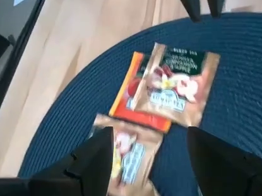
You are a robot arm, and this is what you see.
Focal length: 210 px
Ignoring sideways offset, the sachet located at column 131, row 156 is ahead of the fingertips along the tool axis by 58 mm.
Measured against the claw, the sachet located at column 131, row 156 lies left.
